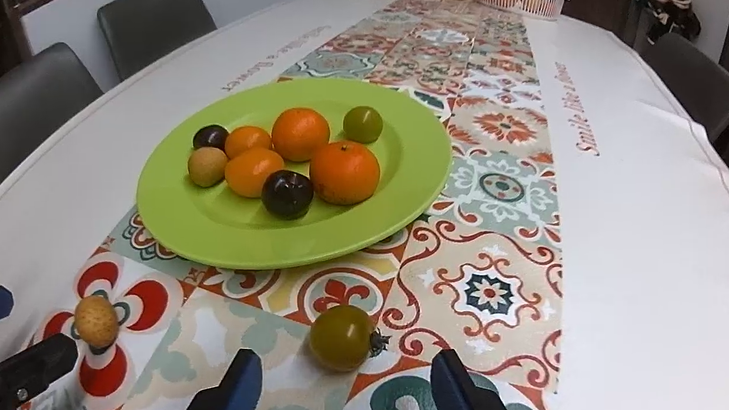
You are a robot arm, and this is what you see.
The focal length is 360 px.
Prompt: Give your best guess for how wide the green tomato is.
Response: 0.029 metres.

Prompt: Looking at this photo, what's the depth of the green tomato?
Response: 0.140 metres.

